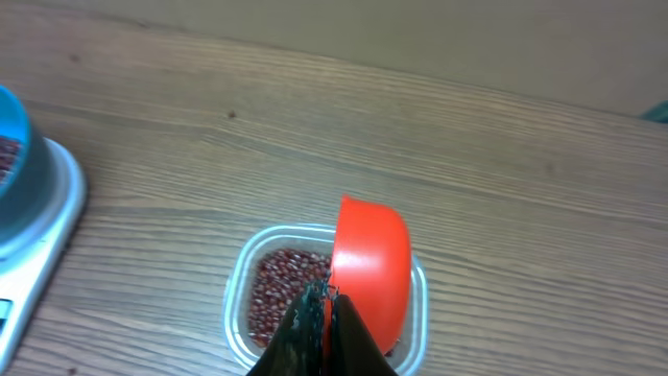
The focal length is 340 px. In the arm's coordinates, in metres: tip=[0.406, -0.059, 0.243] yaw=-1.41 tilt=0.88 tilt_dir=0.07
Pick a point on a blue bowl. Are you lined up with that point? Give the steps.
Blue bowl: pixel (26, 186)
Where the gripper would land if lowered vertically: (302, 338)
Offset right in the image ≈ -0.232 m
Offset up in the image ≈ 0.107 m
Image right, in the arm's axes = (cos(yaw), sin(yaw)) = (cos(-1.41), sin(-1.41)) = (0.160, -0.987)
Image up, in the arm's axes = (-sin(yaw), cos(yaw)) = (0.987, 0.160)
Move = offset right * image right + offset up * image up = -0.232 * (0.160, -0.987) + 0.107 * (0.987, 0.160) = (0.068, 0.246) m
Target = tip + move = (0.406, -0.059) + (0.068, 0.246) = (0.474, 0.187) m
Length of the move = sqrt(0.068^2 + 0.246^2) = 0.255 m
Lined up (within 0.02 m)? 0.255 >= 0.02, so no
